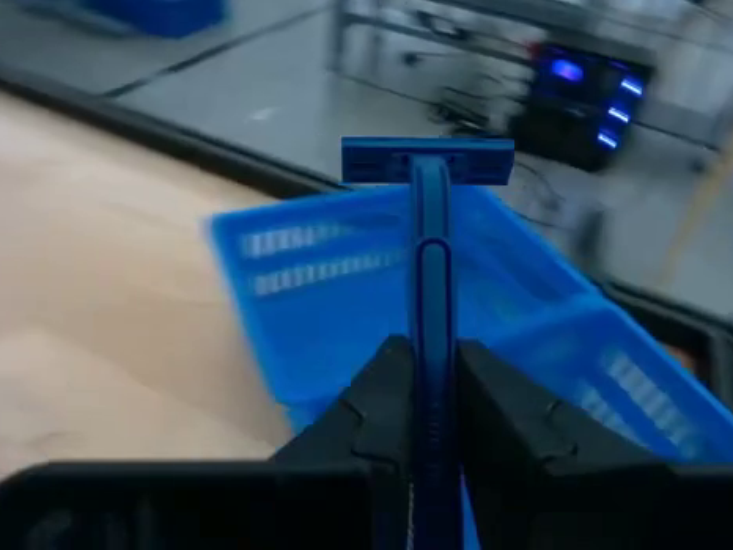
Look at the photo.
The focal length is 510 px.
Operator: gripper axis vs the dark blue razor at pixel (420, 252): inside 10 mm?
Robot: No
